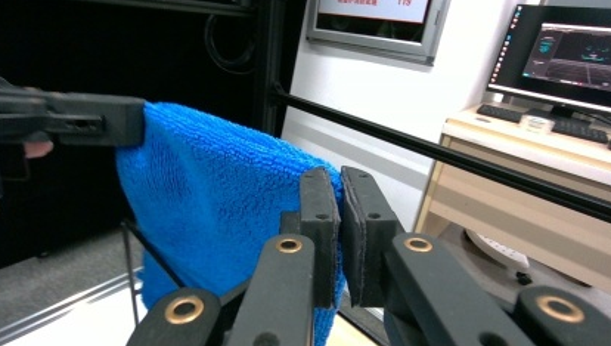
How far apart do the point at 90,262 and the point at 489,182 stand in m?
1.62

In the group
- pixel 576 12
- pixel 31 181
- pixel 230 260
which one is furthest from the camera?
pixel 576 12

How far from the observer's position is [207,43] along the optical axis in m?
1.29

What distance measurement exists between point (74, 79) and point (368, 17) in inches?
42.87

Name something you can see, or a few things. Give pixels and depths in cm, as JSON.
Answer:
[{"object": "towel", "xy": [214, 195], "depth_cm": 16.4}]

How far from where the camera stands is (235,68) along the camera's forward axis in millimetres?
1399

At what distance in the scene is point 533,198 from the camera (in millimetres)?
1115

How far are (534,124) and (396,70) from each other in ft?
1.75

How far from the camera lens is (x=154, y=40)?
115.3cm

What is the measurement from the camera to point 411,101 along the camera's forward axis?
127.8cm

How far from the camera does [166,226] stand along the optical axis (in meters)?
0.20

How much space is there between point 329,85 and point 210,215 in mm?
1434

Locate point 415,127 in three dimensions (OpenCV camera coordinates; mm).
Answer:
(446, -182, 1298)

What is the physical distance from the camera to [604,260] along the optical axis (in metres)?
1.02

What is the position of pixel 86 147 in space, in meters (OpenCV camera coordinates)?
(-0.818, -0.096, 1.184)

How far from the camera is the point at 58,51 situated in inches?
37.77

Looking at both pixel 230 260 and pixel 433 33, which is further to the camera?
pixel 433 33

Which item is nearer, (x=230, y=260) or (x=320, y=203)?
(x=320, y=203)
